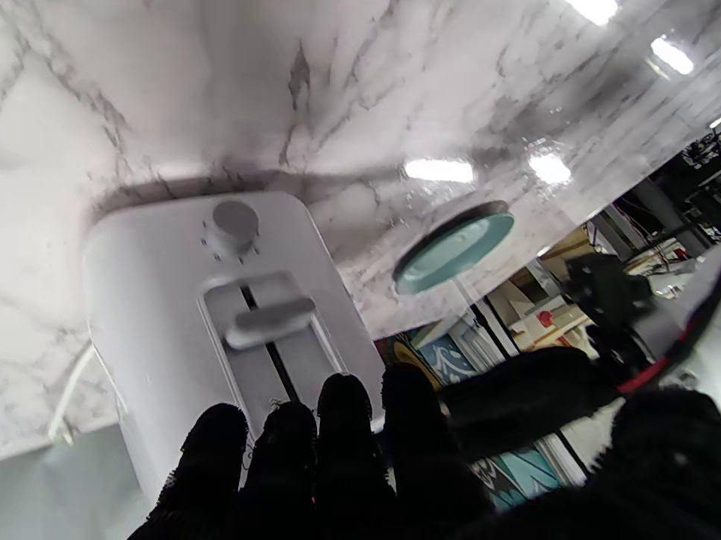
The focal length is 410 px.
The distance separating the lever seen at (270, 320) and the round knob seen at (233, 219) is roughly 5.7 cm.
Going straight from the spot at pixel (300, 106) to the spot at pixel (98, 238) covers 12.9 cm.
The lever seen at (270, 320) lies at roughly 20.0 cm from the camera.
